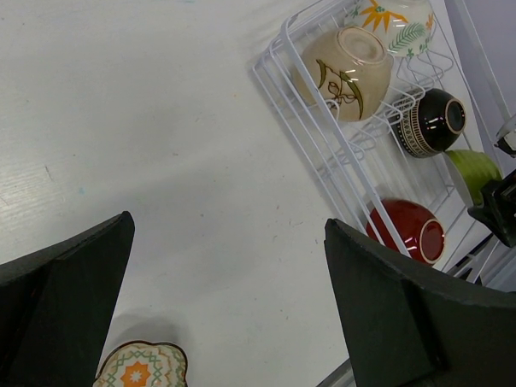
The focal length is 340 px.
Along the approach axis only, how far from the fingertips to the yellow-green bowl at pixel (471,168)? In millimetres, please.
Approximately 223 millimetres.

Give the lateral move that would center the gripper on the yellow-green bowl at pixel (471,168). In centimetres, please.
Right: 31.3 centimetres.

